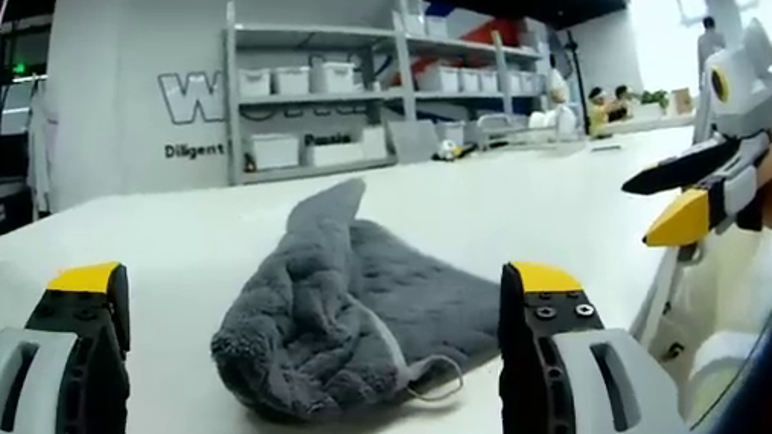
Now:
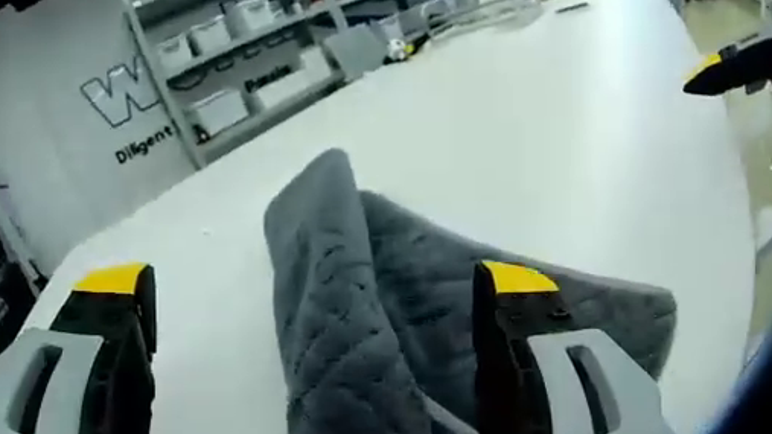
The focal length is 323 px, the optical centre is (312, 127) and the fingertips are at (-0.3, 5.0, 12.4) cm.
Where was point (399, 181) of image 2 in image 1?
[400, 224]
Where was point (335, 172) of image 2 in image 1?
[342, 194]
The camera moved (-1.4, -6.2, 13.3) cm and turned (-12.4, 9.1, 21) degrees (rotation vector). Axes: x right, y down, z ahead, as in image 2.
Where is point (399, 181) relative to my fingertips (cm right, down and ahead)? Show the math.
Match in image 1: (400, 224)
Lens distortion: small
Without the rotation = (400, 224) rotated by (12.4, -9.1, -21) degrees = (360, 125)
Parallax in y = 125 - 181 = -56 px
Pixels from centre = 125 - 127 = -2 px
Depth = (focal length * move down - pixels from centre * move ahead) / parallax = (323 * (-6.2) - (-2) * 13.3) / (-56) = (-2002.6 - (-26.6)) / (-56) = -1976 / (-56) = 35.3 cm
Right of the camera ≈ 9.8 cm
Down from the camera ≈ 6.2 cm
From the fingertips = (right, down, depth) - fingertips = (9.8, 6.2, 35.3) - (-0.3, 5.0, 12.4) = (10.1, 1.2, 22.9) cm
Between the fingers? no
